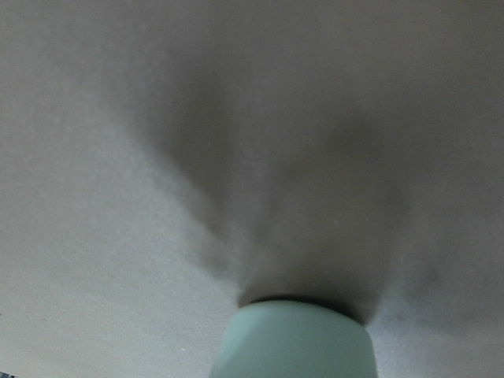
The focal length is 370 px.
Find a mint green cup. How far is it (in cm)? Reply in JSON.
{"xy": [295, 346], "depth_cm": 11.7}
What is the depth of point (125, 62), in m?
0.07
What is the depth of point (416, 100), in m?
0.06
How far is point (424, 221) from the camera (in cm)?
8.6
